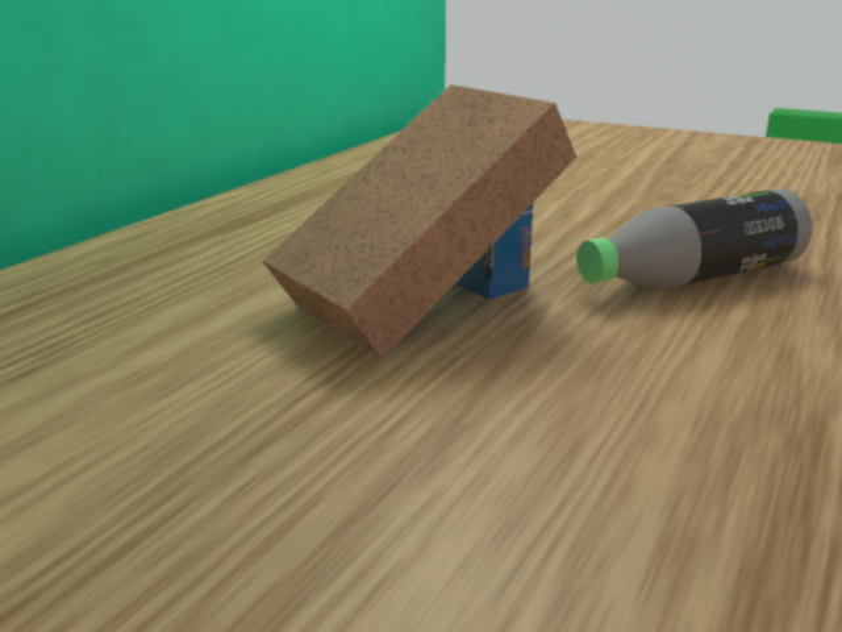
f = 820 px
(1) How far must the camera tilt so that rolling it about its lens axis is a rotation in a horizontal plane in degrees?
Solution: approximately 66 deg
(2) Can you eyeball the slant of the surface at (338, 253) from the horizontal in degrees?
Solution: approximately 32 deg
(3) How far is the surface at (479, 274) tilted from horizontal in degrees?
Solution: approximately 90 deg
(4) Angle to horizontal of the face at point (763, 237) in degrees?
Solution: approximately 78 deg
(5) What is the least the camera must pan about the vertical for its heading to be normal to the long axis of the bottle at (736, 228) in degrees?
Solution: approximately 26 deg
